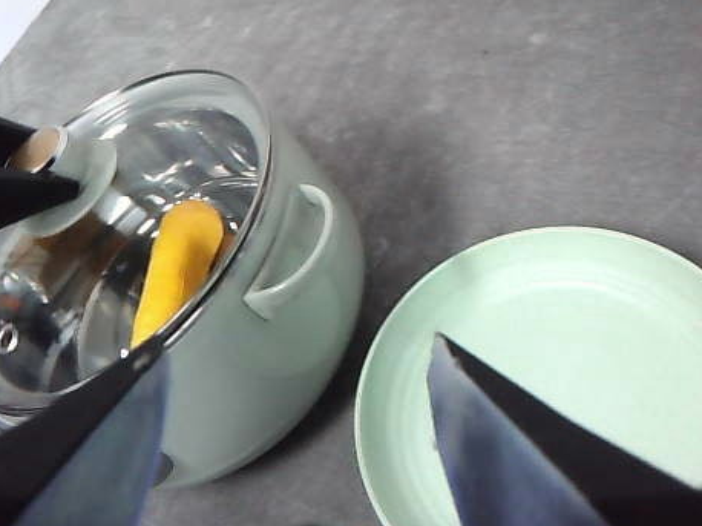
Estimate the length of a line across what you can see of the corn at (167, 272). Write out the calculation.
Physical span ≈ 10.0 cm
Edges: (131, 326), (212, 206)
Span in the image = √((212 - 131)² + (326 - 206)²) = 145 px
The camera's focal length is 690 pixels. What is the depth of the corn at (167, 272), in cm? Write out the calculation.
Depth = focal length × physical span / span in the image = 690 × 10.0 / 145 = 47.6 cm
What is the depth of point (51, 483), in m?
0.08
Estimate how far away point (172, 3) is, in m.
0.89
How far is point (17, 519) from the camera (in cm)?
7.3
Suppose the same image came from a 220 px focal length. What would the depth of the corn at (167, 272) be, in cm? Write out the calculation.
Depth = focal length × physical span / span in the image = 220 × 10.0 / 145 = 15.2 cm
